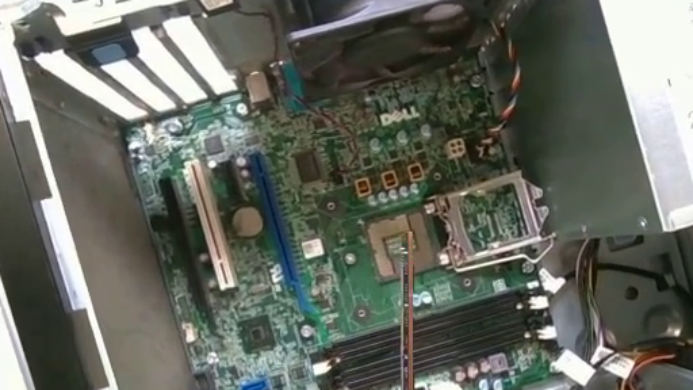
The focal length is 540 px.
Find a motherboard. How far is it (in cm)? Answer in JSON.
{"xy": [280, 203], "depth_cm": 36.0}
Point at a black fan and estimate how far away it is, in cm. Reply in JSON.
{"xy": [394, 12], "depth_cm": 22.0}
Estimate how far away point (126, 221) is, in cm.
33.1
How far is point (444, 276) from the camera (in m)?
0.366
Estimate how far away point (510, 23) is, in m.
0.313
